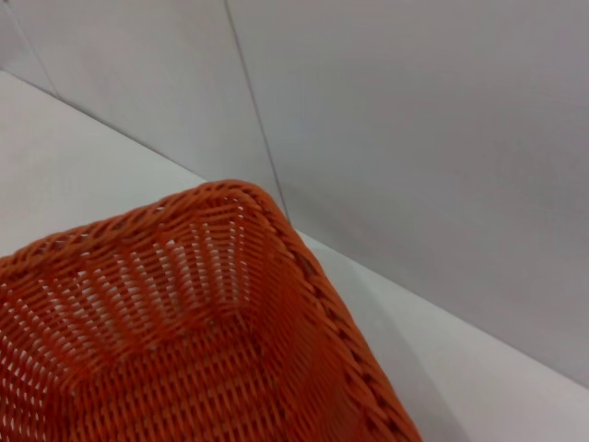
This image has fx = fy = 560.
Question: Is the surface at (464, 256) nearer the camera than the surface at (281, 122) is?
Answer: yes

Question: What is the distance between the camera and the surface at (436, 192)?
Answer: approximately 29.1 cm

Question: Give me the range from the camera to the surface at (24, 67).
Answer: approximately 69.0 cm

